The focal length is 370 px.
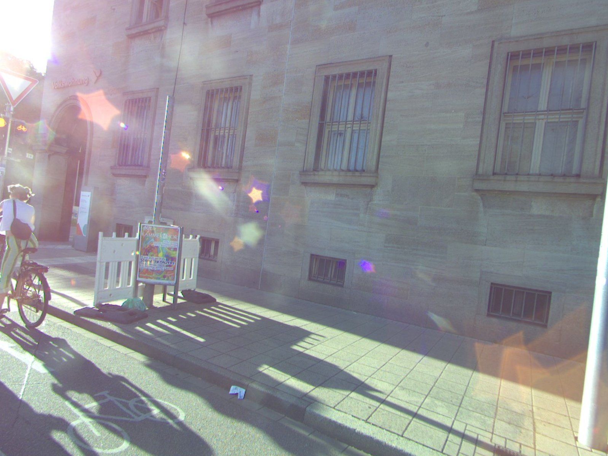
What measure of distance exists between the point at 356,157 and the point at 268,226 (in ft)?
7.97

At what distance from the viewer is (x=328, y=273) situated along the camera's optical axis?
7.74 m

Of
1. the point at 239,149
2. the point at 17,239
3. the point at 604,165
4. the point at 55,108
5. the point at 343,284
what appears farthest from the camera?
the point at 55,108

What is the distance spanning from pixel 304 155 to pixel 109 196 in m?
6.88

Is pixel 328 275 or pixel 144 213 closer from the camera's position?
pixel 328 275

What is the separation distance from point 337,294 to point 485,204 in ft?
10.1

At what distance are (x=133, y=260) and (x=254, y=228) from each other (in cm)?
327

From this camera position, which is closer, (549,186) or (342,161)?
(549,186)

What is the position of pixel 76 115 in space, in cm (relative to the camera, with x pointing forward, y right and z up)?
(1353, -827, 394)

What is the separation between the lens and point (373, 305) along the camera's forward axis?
702 centimetres

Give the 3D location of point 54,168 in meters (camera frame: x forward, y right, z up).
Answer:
(13.61, -9.18, 2.09)

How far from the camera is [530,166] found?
244 inches

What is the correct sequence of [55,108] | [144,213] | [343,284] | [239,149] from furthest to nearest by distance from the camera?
1. [55,108]
2. [144,213]
3. [239,149]
4. [343,284]

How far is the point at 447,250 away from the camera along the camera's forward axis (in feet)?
21.3

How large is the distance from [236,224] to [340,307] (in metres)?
3.14

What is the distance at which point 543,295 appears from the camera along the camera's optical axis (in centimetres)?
580

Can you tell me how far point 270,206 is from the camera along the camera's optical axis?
27.5 ft

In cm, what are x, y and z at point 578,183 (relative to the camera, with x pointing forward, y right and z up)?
(557, 398, 61)

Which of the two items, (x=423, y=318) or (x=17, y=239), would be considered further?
(x=423, y=318)

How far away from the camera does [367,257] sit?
715cm

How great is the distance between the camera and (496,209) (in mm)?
6144

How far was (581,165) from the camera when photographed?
5.64 m

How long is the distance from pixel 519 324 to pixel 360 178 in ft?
11.6
